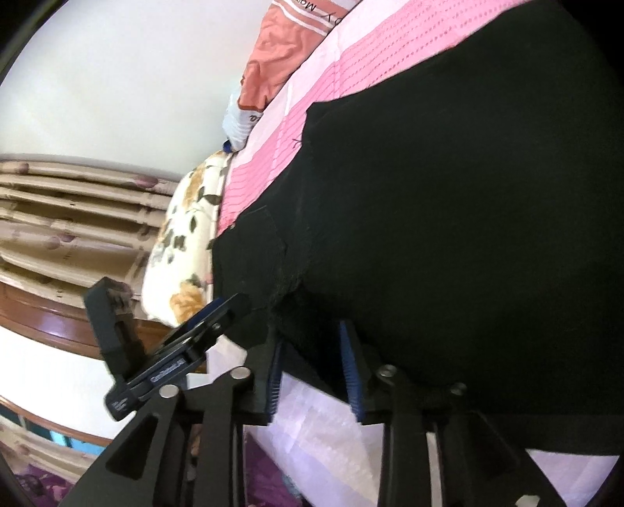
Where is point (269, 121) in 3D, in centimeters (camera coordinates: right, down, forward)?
(-8.6, -30.7, 44.7)

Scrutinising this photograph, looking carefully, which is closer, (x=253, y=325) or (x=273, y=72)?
(x=253, y=325)

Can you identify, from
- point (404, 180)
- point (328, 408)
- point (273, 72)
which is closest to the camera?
point (404, 180)

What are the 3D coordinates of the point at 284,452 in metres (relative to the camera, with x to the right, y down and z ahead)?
(-0.023, 0.168, 0.165)

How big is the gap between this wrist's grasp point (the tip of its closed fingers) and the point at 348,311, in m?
0.025

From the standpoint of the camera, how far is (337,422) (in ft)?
0.446

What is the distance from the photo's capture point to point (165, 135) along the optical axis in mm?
750

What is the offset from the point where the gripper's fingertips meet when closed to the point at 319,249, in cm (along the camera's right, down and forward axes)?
(0.6, -4.7, 3.5)

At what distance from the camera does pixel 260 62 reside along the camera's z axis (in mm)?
371

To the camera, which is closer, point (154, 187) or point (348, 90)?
point (348, 90)

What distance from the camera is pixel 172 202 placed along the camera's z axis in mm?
849

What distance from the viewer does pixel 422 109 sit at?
10.5 cm

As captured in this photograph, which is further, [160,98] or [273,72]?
[160,98]

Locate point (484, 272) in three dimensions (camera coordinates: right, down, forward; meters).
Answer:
(0.070, 0.003, 0.077)

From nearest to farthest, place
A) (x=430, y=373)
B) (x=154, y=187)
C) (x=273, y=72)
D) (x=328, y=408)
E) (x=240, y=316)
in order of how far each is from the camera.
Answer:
(x=430, y=373), (x=328, y=408), (x=240, y=316), (x=273, y=72), (x=154, y=187)

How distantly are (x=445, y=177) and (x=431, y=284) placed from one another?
0.051 meters

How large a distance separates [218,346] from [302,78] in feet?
1.688

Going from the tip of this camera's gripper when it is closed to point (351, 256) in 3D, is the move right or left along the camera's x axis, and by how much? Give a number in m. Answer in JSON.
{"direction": "right", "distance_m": 0.023}

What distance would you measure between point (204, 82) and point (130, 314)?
72.2cm

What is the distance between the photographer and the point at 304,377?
15.1 centimetres

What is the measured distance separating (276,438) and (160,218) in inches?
44.29

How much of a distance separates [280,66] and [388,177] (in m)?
0.459

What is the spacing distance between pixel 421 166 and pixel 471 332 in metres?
0.083

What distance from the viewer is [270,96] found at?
47.1 cm

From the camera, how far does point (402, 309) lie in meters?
0.109

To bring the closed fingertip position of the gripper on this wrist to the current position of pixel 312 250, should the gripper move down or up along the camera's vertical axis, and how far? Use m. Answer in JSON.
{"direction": "up", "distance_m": 0.046}

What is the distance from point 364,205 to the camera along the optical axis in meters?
0.136
